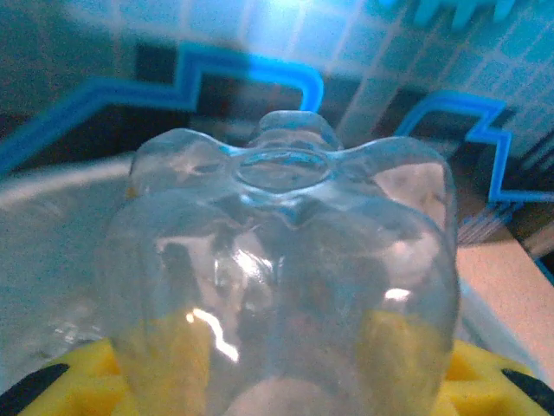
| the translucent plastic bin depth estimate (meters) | 0.136 |
